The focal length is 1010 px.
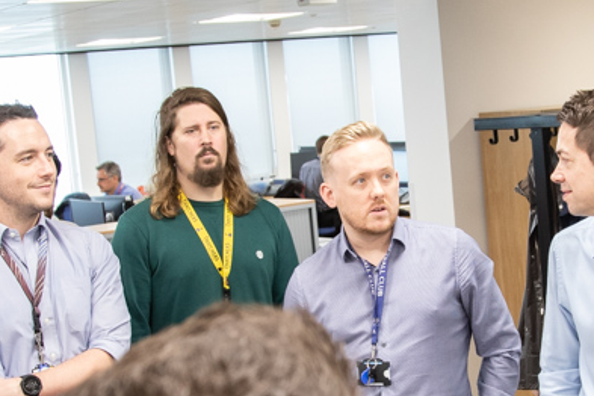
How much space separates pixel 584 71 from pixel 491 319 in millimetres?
4102

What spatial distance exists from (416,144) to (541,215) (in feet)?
4.25

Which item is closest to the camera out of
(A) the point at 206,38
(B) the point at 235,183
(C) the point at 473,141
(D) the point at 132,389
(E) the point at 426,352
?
(D) the point at 132,389

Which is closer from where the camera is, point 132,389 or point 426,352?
point 132,389

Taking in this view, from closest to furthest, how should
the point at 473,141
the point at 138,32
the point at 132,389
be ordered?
the point at 132,389 → the point at 473,141 → the point at 138,32

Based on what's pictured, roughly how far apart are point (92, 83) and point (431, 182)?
8494 mm

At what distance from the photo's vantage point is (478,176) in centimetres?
584

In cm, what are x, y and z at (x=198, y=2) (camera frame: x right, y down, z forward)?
(-76, -152, 785)

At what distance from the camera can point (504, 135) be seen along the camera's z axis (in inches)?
222

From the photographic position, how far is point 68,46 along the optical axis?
11410mm

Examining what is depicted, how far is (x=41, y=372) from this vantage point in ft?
8.40

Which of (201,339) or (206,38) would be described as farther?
(206,38)

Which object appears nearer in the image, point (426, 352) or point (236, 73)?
point (426, 352)

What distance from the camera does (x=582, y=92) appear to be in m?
2.61

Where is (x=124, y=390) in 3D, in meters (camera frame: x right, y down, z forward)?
(-0.10, 0.12, 0.61)

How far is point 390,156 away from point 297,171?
389 inches

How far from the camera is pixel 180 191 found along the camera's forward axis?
3254mm

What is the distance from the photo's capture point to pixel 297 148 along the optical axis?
15528 millimetres

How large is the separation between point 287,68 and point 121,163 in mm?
2999

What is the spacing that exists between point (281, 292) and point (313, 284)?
596mm

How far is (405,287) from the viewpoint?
103 inches

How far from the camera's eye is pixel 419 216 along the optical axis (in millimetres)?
5999

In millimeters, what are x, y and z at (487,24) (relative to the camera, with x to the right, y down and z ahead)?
(1124, -1022, 5970)
